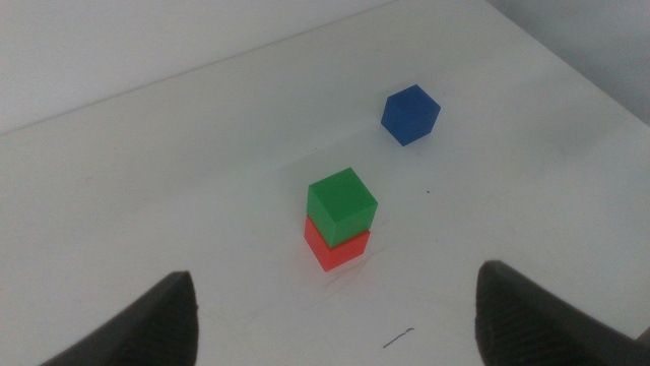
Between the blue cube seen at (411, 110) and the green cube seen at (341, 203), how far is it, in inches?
8 in
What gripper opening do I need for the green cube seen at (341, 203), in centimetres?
6 cm
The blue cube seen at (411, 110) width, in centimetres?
7 cm
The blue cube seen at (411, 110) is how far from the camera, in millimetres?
589 mm
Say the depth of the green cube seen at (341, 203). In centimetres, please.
44 cm
